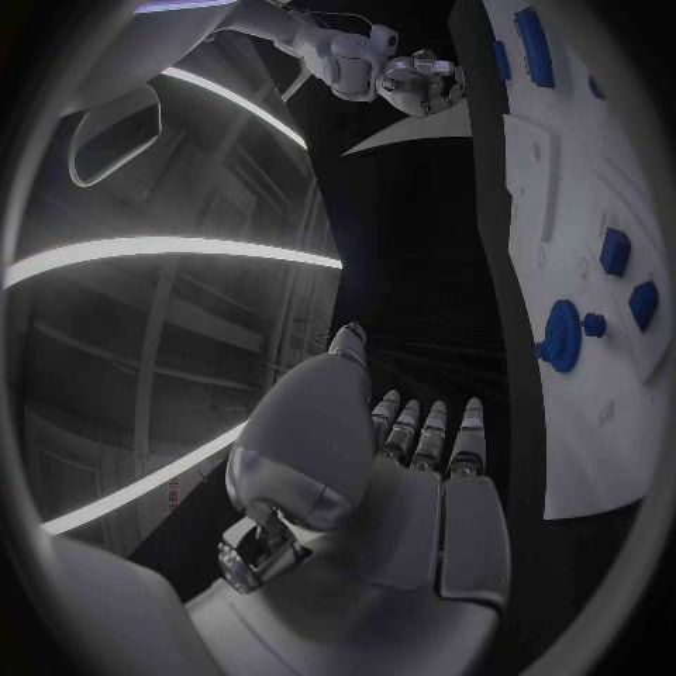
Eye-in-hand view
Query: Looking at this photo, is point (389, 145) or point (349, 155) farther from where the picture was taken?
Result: point (349, 155)
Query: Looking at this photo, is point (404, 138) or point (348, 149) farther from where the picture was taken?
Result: point (348, 149)
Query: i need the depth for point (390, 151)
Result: 36.1 inches
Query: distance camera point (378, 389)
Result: 47.9 inches
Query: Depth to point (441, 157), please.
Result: 31.9 inches
